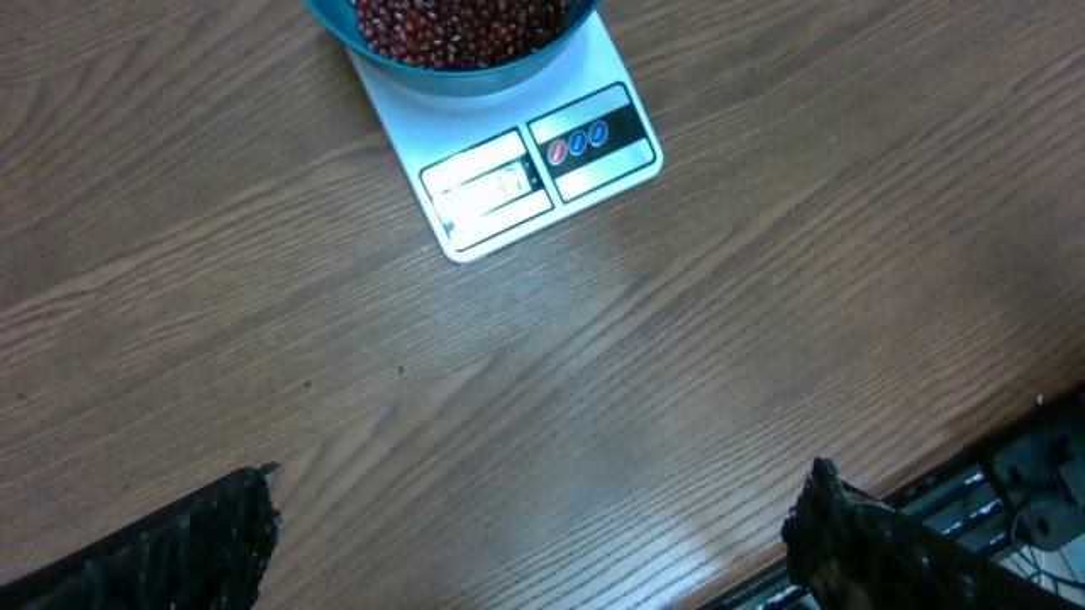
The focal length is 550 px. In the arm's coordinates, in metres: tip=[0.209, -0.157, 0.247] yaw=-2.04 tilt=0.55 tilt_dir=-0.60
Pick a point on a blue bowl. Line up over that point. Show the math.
Blue bowl: pixel (468, 85)
Going straight down, the gripper lands at: (510, 395)
Offset right in the picture ≈ -0.025 m
Offset up in the picture ≈ 0.164 m
Picture right, in the arm's axes = (cos(yaw), sin(yaw)) = (cos(-2.04), sin(-2.04)) = (-0.452, -0.892)
Picture up, in the arm's axes = (-sin(yaw), cos(yaw)) = (0.892, -0.452)
Move = offset right × picture right + offset up × picture up = -0.025 × (-0.452, -0.892) + 0.164 × (0.892, -0.452) = (0.158, -0.052) m
Target = tip + move = (0.209, -0.157) + (0.158, -0.052) = (0.367, -0.209) m
Distance to move = √(0.158² + (-0.052)²) = 0.166 m
Lined up already (within 0.02 m)? 0.166 ≥ 0.02, so no
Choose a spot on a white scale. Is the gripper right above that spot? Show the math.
White scale: pixel (517, 155)
Going straight down, the gripper lands at: (510, 395)
Offset right in the picture ≈ 0.002 m
Offset up in the picture ≈ 0.149 m
Picture right, in the arm's axes = (cos(yaw), sin(yaw)) = (cos(-2.04), sin(-2.04)) = (-0.452, -0.892)
Picture up, in the arm's axes = (-sin(yaw), cos(yaw)) = (0.892, -0.452)
Move = offset right × picture right + offset up × picture up = 0.002 × (-0.452, -0.892) + 0.149 × (0.892, -0.452) = (0.132, -0.069) m
Target = tip + move = (0.209, -0.157) + (0.132, -0.069) = (0.341, -0.226) m
Distance to move = √(0.132² + (-0.069)²) = 0.149 m
Lined up (within 0.02 m)? 0.149 ≥ 0.02, so no
